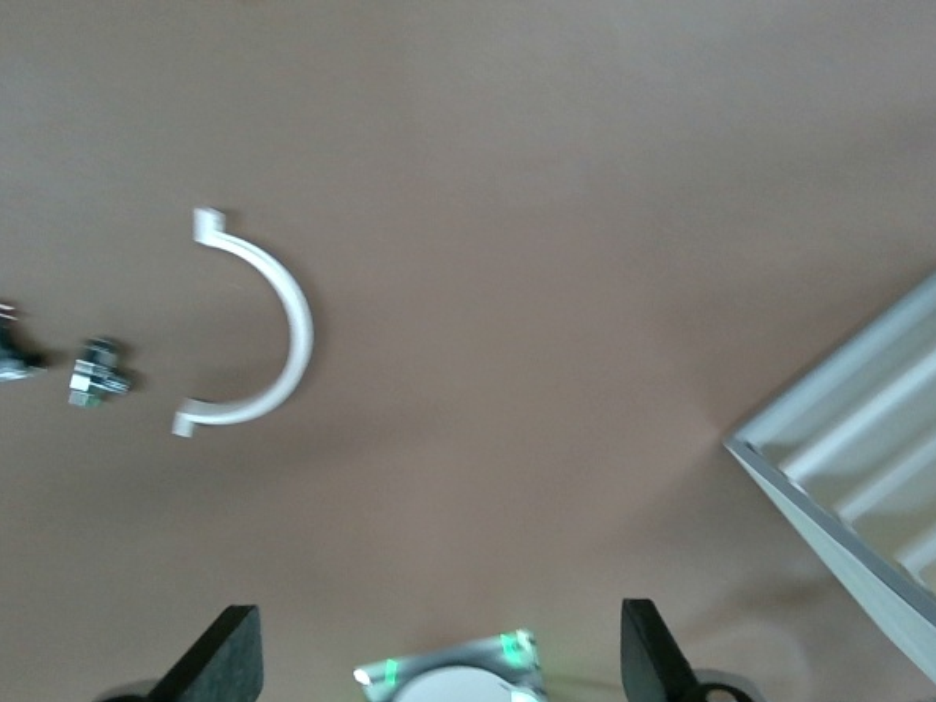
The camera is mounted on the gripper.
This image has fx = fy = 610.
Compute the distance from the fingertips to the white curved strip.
Around 420 millimeters to the white curved strip.
